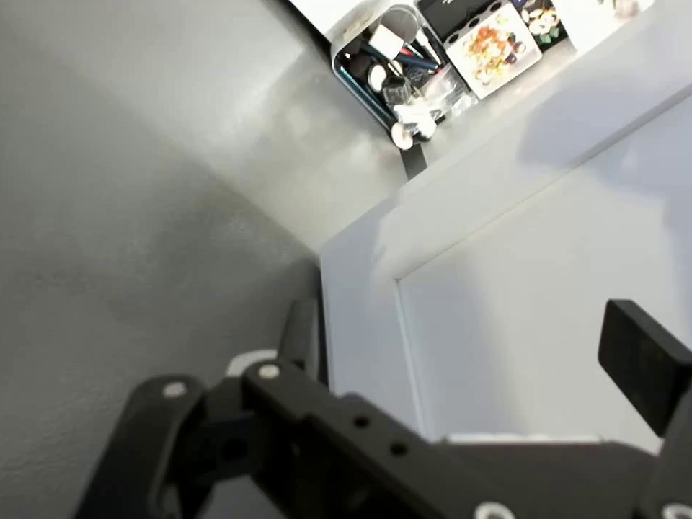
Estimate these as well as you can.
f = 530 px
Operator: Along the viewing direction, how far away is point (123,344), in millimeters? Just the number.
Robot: 267
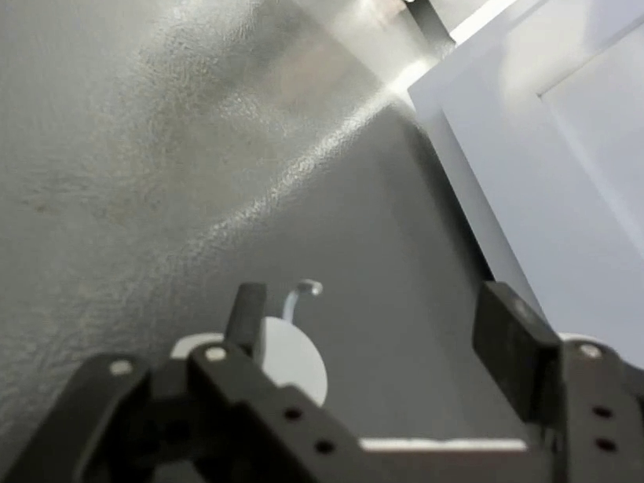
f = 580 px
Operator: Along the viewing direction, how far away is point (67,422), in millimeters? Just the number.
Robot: 95
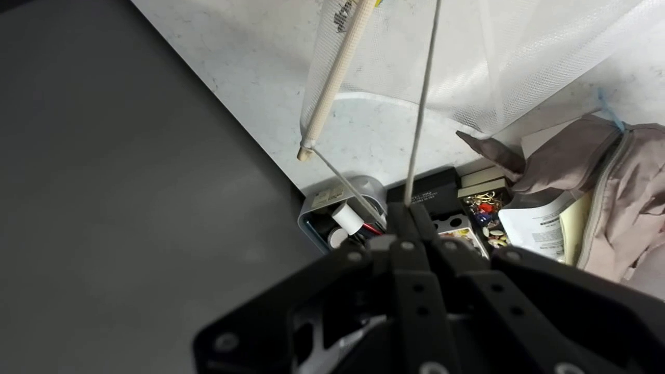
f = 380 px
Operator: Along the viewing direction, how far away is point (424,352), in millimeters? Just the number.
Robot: 74
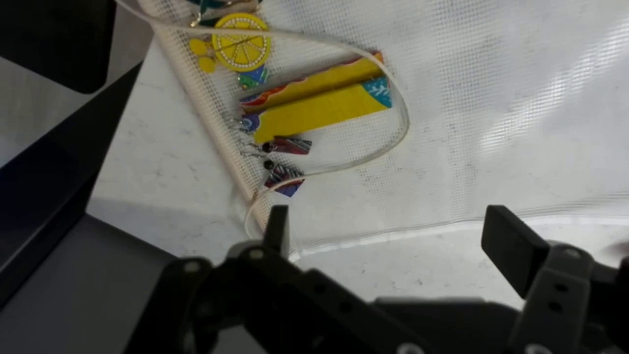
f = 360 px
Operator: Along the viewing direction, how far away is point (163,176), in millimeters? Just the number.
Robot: 305
